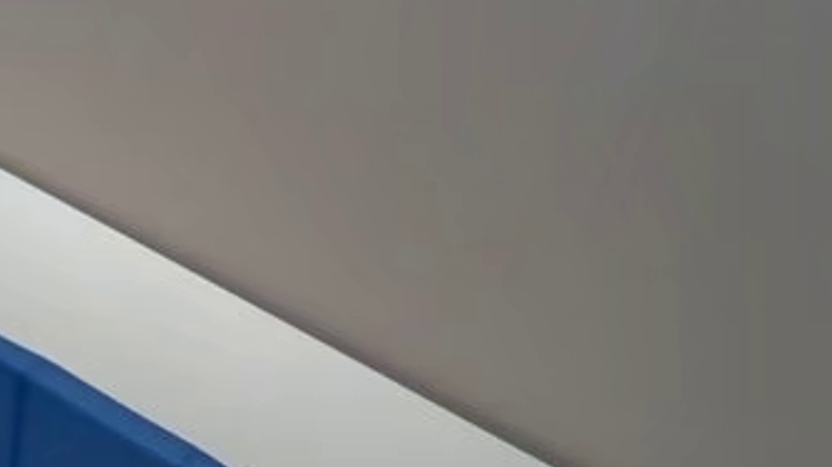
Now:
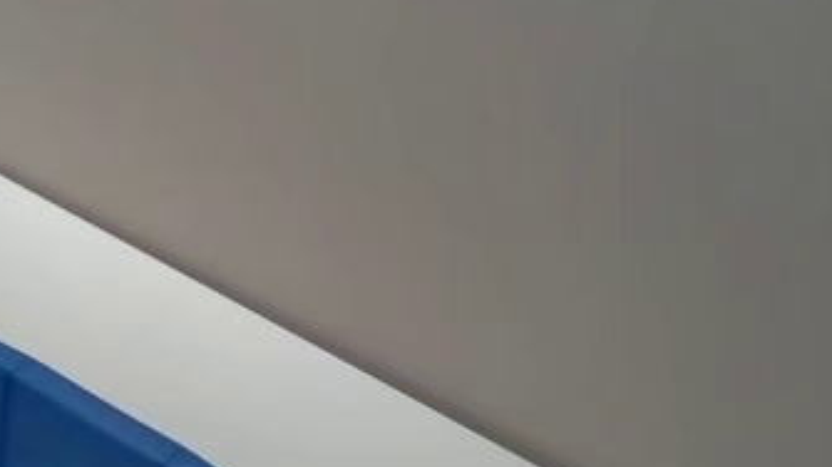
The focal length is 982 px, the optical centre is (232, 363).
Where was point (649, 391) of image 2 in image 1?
[665, 391]
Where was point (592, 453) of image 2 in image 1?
[607, 454]
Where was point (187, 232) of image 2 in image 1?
[198, 231]
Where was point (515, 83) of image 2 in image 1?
[530, 81]
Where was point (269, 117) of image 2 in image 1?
[281, 116]
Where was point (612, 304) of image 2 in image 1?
[627, 304]
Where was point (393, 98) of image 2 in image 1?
[407, 96]
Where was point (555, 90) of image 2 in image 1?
[570, 89]
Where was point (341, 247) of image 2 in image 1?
[354, 246]
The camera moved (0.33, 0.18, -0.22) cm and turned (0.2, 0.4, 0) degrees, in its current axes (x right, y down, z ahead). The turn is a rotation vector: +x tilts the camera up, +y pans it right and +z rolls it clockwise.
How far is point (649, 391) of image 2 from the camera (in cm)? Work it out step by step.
Same point in image 1: (665, 391)
Lens distortion: small
With the camera's turn undone = (665, 391) rotated by (-0.2, -0.4, 0) degrees = (657, 394)
Disparity in x = 657 - 649 = 8 px, too small to triangulate
Depth ≈ 49.3 cm
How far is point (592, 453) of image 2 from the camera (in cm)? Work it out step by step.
Same point in image 1: (607, 454)
Lens distortion: small
With the camera's turn undone = (607, 454) rotated by (-0.2, -0.4, 0) degrees = (599, 457)
Disparity in x = 599 - 592 = 7 px, too small to triangulate
Depth ≈ 52.3 cm
